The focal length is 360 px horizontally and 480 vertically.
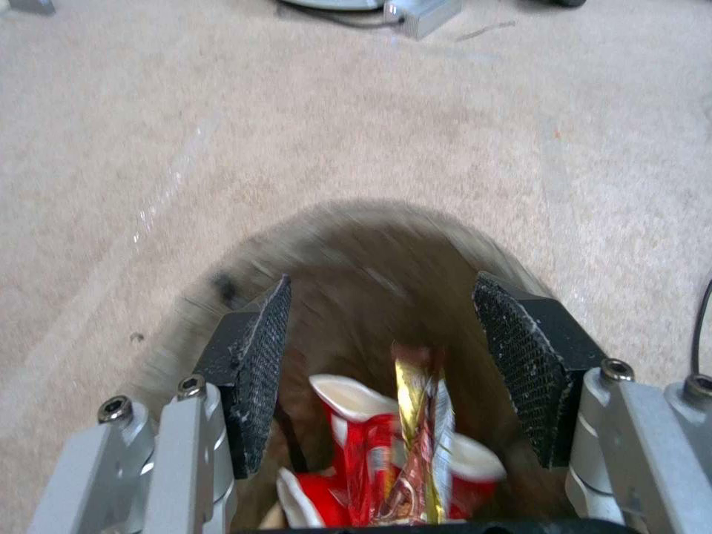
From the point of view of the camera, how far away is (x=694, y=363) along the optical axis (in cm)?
46.4

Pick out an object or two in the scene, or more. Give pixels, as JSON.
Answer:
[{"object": "gold foil wrapper", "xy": [418, 452]}]
